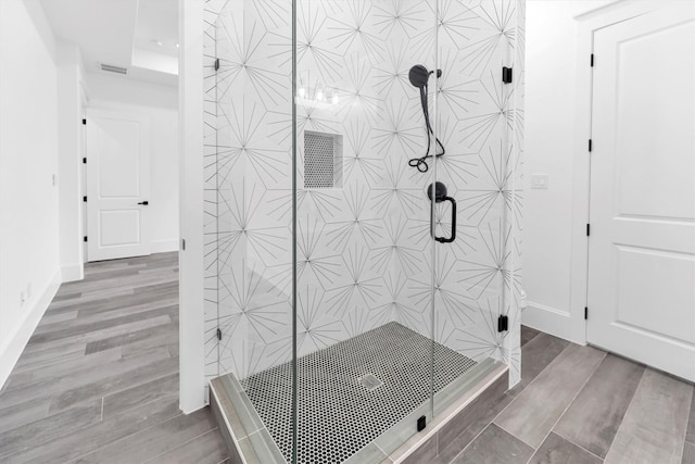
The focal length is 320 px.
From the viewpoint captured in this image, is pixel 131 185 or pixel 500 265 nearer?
pixel 500 265

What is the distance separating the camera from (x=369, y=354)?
1.93 meters

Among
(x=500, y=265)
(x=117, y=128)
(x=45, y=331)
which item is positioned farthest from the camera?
(x=117, y=128)

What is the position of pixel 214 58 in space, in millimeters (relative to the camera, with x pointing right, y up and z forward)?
(-625, 816, 1494)

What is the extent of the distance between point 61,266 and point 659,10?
221 inches

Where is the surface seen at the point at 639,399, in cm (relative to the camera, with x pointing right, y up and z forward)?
(151, -87, 165)

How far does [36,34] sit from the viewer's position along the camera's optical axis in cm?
274

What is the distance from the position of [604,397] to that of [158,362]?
8.43ft

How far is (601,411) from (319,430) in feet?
4.53

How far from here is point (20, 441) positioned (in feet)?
4.47

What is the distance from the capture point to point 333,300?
75.7 inches

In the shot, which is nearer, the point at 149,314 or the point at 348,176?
the point at 348,176

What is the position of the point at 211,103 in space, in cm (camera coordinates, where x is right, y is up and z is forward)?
(-64, 60, 150)

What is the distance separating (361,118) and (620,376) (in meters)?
2.18

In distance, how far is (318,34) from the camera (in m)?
1.77

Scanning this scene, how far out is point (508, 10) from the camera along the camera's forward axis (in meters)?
1.69

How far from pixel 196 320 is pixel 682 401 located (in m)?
2.48

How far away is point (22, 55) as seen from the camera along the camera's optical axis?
235 centimetres

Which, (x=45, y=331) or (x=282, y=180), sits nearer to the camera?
(x=282, y=180)

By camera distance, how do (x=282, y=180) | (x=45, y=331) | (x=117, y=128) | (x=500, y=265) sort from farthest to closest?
(x=117, y=128), (x=45, y=331), (x=500, y=265), (x=282, y=180)

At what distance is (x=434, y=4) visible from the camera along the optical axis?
6.20 ft

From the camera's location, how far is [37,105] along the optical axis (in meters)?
2.78

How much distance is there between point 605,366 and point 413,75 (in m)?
2.17
